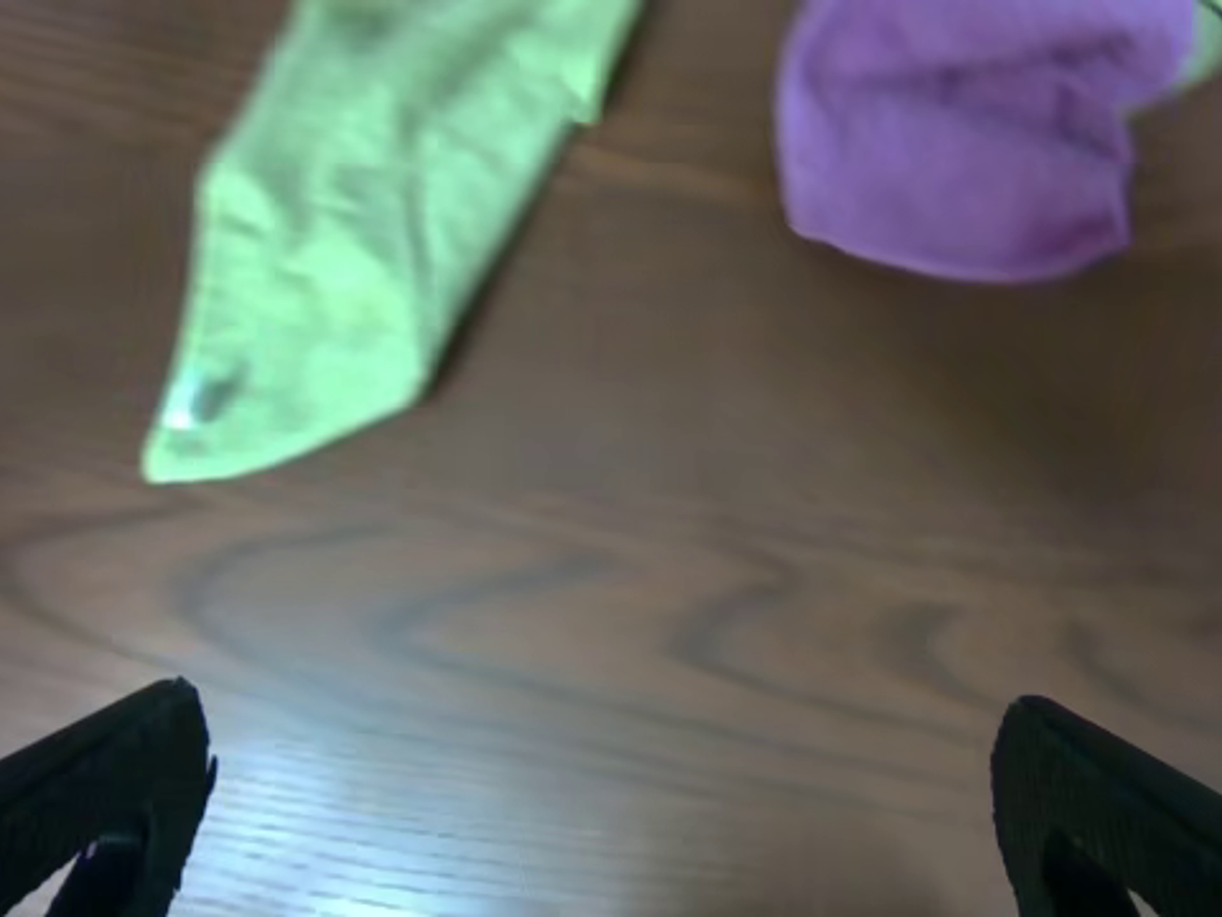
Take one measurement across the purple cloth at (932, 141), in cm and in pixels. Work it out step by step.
Physical size ≈ 15.9 cm
Endpoints: (780, 141), (1129, 141)
Size in the image = 1129 - 780 = 349 px
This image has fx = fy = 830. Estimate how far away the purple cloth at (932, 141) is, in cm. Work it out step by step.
Distance = focal length · physical size / size in the image = 830 · 15.9 / 349 = 37.8 cm
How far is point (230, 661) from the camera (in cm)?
37.6
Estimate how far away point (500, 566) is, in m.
0.380
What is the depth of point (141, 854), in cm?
8.3
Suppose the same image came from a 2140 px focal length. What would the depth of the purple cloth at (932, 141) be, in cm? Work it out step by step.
Distance = focal length · physical size / size in the image = 2140 · 15.9 / 349 = 97.5 cm
